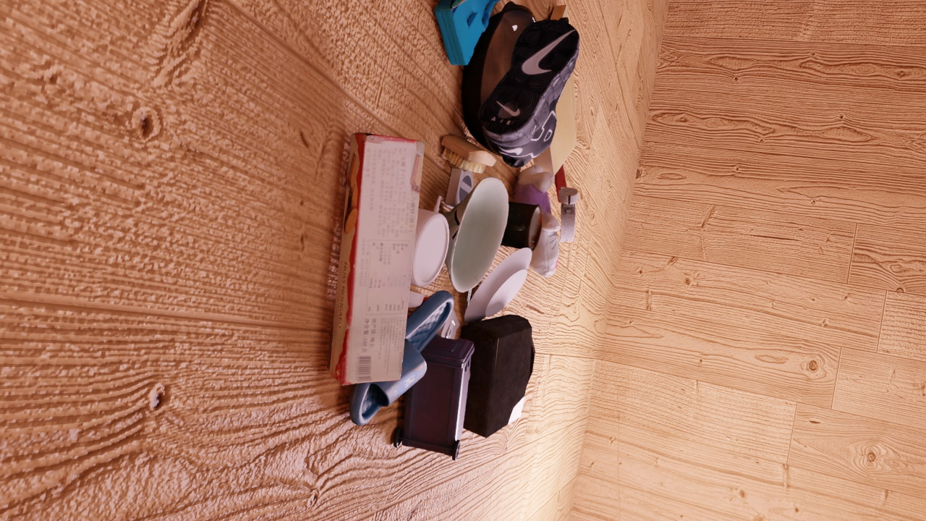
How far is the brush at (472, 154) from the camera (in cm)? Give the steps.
Edges: (441, 138), (493, 165)
Physical size across the line of sight ~ 8.7 cm
Size in the image = sqrt((493 - 441)**2 + (165 - 138)**2) = 59 px
Focal length ~ 660 px
Distance = focal length * physical size / size in the image = 660 * 8.7 / 59 = 97.3 cm
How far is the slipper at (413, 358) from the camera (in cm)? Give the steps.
Edges: (453, 299), (354, 423)
Physical size across the line of sight ~ 20.4 cm
Size in the image = sqrt((453 - 354)**2 + (423 - 299)**2) = 159 px
Distance = focal length * physical size / size in the image = 660 * 20.4 / 159 = 84.7 cm
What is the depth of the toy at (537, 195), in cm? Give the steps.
Edges: (529, 166), (547, 277)
Physical size across the line of sight ~ 22.0 cm
Size in the image = sqrt((547 - 529)**2 + (277 - 166)**2) = 112 px
Distance = focal length * physical size / size in the image = 660 * 22.0 / 112 = 129.6 cm
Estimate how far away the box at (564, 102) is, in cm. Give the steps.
Edges: (565, 6), (548, 171)
Physical size across the line of sight ~ 33.6 cm
Size in the image = sqrt((565 - 548)**2 + (171 - 6)**2) = 166 px
Distance = focal length * physical size / size in the image = 660 * 33.6 / 166 = 133.6 cm
